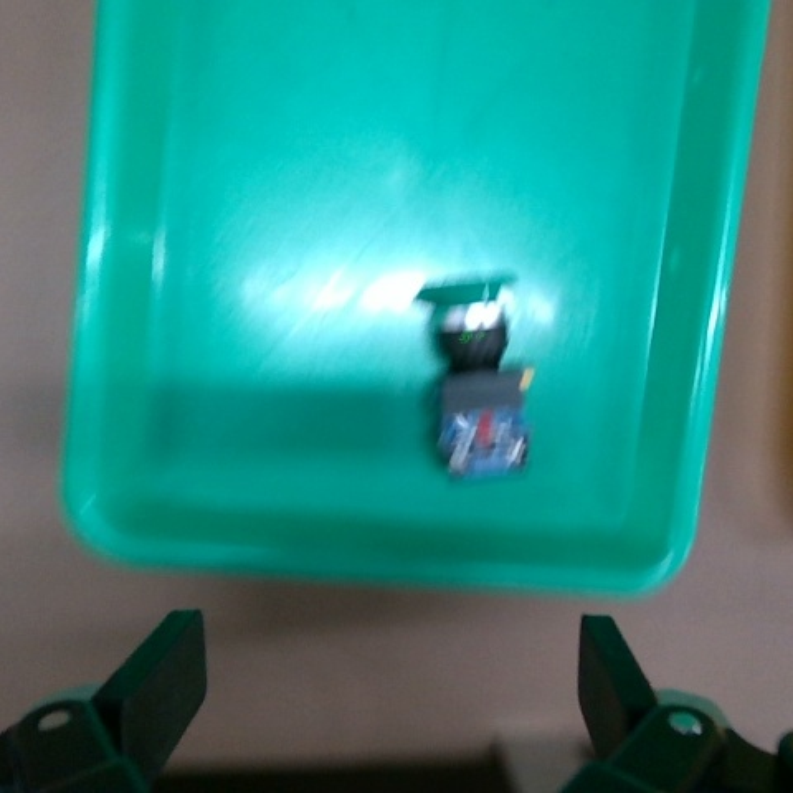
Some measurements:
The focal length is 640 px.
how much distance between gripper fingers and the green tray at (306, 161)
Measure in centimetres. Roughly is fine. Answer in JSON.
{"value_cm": 19}
